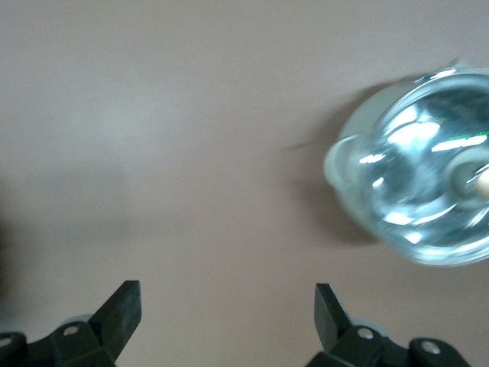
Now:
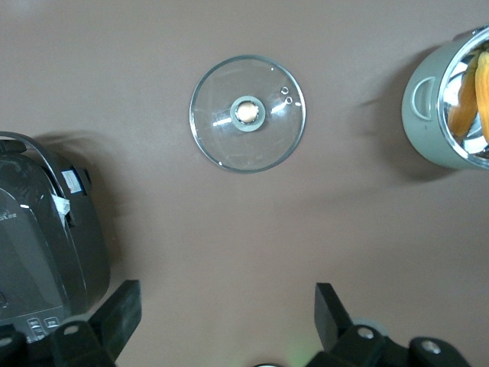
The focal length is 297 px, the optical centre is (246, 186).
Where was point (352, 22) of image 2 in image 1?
[283, 43]
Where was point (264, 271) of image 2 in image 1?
[164, 329]
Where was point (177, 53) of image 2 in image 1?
[62, 64]
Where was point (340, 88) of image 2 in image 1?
[263, 125]
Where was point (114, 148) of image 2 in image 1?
out of view
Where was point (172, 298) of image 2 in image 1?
hidden
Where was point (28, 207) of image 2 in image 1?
out of view
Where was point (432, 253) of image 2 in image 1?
hidden
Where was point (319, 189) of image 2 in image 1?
[231, 244]
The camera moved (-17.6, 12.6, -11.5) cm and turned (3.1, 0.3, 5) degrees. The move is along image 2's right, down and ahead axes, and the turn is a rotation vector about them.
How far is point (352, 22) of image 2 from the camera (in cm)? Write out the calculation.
In image 1: (283, 43)
Lens distortion: small
With the camera's turn undone = (283, 43) rotated by (-3.1, -0.3, -5) degrees = (269, 60)
Disparity in x = 269 - 352 = -83 px
Pixels from centre = 269 - 246 = 23 px
Depth = (focal length · move right - pixels from centre · move ahead) / disparity = (297 · (-17.6) - 23 · (-11.5)) / (-83) = (-5227.2 - (-264.5)) / (-83) = -4962.7 / (-83) = 59.8 cm
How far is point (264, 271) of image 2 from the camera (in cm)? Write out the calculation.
In image 1: (164, 329)
Lens distortion: small
With the camera's turn undone = (164, 329) rotated by (-3.1, -0.3, -5) degrees = (174, 357)
Disparity in x = 174 - 264 = -90 px
Pixels from centre = 174 - 246 = -72 px
Depth = (focal length · move right - pixels from centre · move ahead) / disparity = (297 · (-17.6) - (-72) · (-11.5)) / (-90) = (-5227.2 - 828) / (-90) = -6055.2 / (-90) = 67.3 cm
